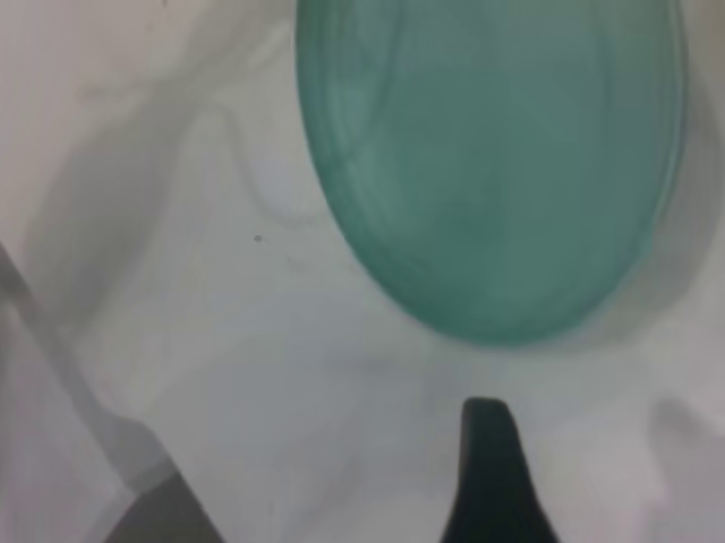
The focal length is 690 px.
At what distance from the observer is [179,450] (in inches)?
16.13

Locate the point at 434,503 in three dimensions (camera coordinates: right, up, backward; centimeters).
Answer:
(3.7, -10.7, -32.7)

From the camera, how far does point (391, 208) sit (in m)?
0.364

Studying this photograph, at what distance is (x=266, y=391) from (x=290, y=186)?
0.121 m

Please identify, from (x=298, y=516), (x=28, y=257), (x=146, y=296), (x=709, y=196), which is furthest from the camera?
(x=28, y=257)

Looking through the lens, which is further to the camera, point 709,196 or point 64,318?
point 64,318

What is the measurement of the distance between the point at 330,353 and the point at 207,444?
0.095 m

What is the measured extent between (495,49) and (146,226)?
251 millimetres

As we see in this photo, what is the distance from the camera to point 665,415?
11.25 inches

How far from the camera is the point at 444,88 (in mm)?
359

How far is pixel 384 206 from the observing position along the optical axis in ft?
1.200

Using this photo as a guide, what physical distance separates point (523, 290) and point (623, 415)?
0.069 meters

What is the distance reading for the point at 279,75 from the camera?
426 millimetres

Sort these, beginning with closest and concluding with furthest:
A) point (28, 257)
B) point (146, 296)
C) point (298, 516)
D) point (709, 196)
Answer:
point (709, 196), point (298, 516), point (146, 296), point (28, 257)

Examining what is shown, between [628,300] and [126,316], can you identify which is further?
[126,316]

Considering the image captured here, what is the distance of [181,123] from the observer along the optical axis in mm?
462

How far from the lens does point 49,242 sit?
0.508 m

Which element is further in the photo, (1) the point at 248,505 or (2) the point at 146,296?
(2) the point at 146,296

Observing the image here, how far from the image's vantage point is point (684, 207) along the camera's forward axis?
0.296 metres

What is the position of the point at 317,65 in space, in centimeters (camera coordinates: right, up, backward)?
(-2.2, 12.2, -39.5)

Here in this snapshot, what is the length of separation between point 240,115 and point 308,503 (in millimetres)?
238

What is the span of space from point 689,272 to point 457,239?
10.4 cm

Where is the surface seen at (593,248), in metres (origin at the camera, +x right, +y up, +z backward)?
(0.105, 0.013, -0.308)
